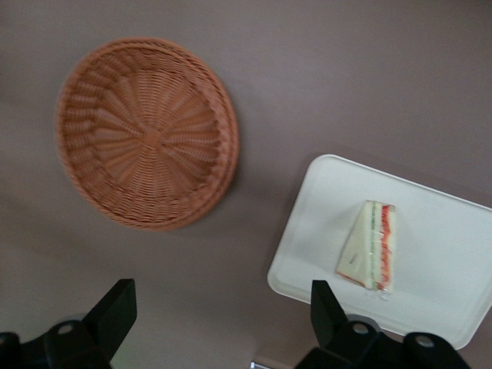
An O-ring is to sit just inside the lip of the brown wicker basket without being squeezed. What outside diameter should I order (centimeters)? 27.5
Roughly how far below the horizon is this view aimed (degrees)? 77
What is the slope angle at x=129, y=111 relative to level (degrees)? 2
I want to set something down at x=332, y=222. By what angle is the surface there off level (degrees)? 1
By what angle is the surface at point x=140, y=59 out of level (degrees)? 58
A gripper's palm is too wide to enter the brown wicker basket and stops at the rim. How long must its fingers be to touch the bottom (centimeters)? 4.5
